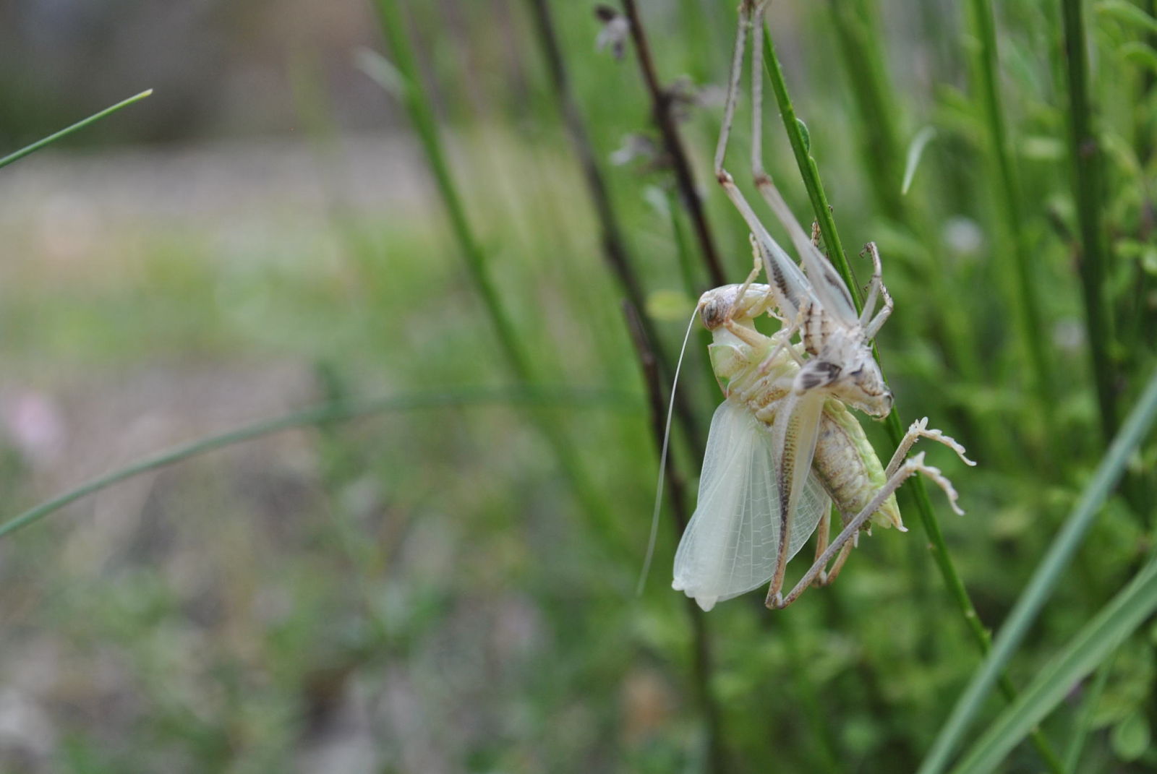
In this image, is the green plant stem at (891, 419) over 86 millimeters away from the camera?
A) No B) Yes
B

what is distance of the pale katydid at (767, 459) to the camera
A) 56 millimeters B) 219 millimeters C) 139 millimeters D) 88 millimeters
C

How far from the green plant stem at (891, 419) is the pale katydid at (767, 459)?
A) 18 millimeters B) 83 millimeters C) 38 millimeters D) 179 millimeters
A

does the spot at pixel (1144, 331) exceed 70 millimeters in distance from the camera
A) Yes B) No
A

